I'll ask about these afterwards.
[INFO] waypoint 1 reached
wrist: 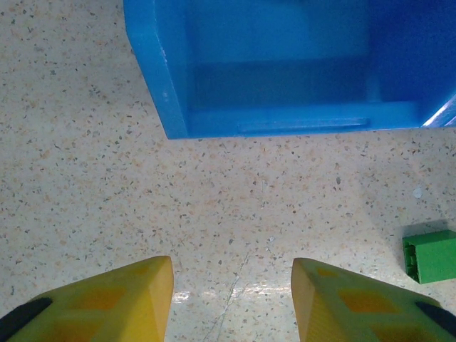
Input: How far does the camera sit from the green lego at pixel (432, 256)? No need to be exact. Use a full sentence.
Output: Measured from the camera, the green lego at pixel (432, 256) is 20cm away.
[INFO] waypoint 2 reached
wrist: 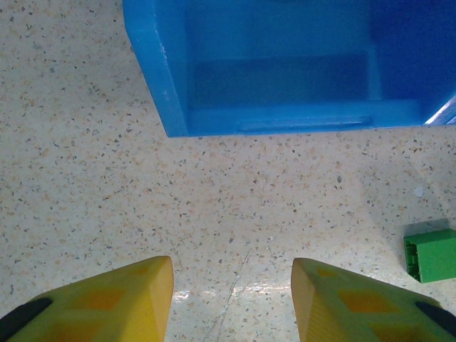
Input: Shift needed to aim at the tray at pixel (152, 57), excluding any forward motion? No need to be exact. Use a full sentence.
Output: The lateral and vertical move bringing the gripper in line with the tray at pixel (152, 57) is 3cm left and 6cm up.
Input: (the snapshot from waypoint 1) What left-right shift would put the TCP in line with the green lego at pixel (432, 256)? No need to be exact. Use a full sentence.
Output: The off-center distance of the green lego at pixel (432, 256) from the gripper centerline is 15cm right.
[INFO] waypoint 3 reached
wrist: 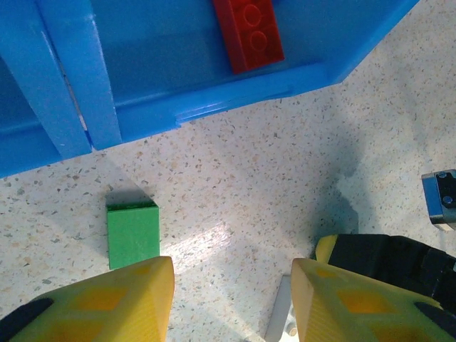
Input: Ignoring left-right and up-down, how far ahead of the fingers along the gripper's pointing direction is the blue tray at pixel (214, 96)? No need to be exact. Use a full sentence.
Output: Projected onto the approach axis, the distance from the fingertips to the blue tray at pixel (214, 96) comes to 8cm.
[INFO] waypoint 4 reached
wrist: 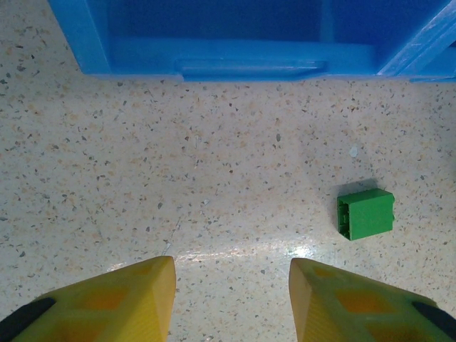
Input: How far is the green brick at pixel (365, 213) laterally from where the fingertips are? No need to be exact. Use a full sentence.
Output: Centering the tool tip on the green brick at pixel (365, 213) calls for a sideways translation of 10cm right.
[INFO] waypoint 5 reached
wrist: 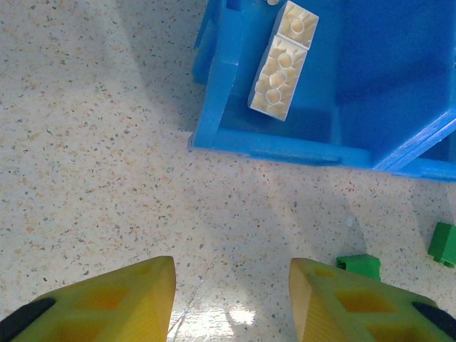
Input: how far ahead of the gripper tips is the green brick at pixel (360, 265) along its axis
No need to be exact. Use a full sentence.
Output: The remaining forward travel before the fingers are even with the green brick at pixel (360, 265) is 13cm.
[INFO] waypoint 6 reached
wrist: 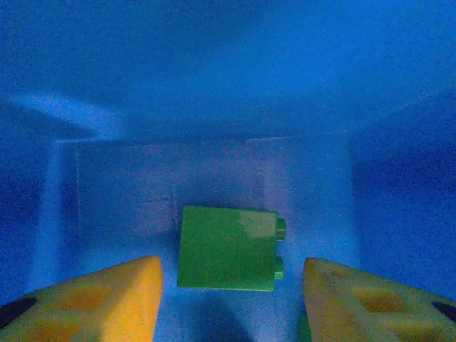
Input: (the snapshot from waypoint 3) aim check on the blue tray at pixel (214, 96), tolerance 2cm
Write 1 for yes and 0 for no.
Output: 0
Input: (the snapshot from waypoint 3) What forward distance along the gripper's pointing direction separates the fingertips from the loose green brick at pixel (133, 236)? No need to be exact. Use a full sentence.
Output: For the fingertips to be even with the loose green brick at pixel (133, 236), the arm must advance 7cm.
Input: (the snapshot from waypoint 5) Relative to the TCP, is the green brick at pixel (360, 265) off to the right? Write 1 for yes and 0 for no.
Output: 1
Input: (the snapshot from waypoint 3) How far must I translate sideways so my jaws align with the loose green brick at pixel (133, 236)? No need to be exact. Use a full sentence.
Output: The left/right displacement of the loose green brick at pixel (133, 236) relative to the tool tip is 6cm left.
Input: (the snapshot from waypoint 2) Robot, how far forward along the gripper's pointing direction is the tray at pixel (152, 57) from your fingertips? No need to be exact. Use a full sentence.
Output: In the gripper's forward direction, the gap from the tips to the tray at pixel (152, 57) measures 4cm.
